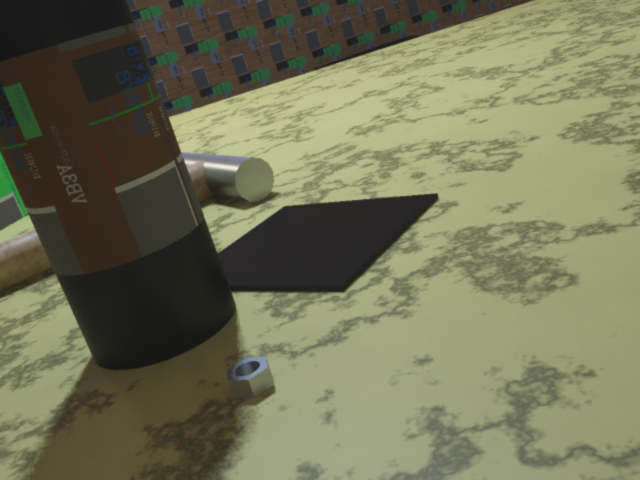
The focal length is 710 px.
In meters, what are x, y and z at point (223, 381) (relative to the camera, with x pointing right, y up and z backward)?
(-0.032, -0.047, -0.234)

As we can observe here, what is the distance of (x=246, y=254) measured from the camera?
1.109ft

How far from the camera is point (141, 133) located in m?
0.245

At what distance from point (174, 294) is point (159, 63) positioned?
256.1 cm

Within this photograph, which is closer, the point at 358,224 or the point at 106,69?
the point at 106,69

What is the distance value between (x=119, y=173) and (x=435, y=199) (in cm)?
15.8

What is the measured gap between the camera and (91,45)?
23.0 centimetres

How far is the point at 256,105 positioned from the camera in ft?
2.739

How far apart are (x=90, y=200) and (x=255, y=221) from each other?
0.160 meters

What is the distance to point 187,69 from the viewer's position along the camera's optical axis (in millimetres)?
2716

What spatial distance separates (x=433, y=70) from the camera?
70.5cm

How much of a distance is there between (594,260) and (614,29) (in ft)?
1.537

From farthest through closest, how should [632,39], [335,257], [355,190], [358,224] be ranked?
[632,39]
[355,190]
[358,224]
[335,257]

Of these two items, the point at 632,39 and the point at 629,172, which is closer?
the point at 629,172

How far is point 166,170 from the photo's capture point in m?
0.254

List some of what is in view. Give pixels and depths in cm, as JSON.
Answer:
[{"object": "tile", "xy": [319, 244], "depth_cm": 32.2}]

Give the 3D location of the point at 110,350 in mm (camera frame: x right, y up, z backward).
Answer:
(-77, -41, -262)

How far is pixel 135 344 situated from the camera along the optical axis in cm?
25.8
